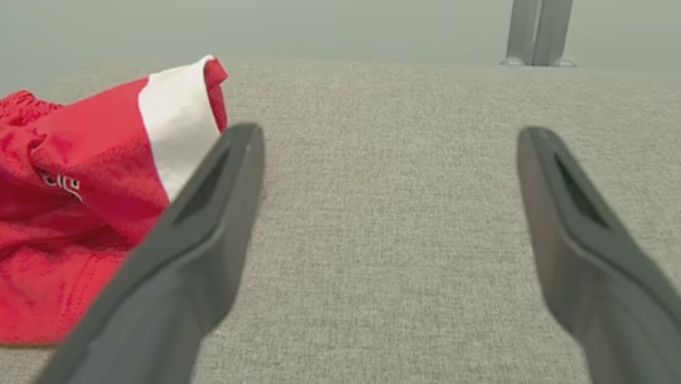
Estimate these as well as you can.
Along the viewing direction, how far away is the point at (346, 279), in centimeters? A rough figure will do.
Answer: ~28 cm
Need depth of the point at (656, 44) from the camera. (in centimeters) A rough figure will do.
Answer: ~76 cm
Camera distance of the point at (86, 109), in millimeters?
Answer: ~278 mm
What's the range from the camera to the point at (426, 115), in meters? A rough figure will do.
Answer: ~0.39 m
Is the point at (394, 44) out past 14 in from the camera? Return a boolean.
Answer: True
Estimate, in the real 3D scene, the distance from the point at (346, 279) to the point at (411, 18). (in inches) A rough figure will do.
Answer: ~22 in
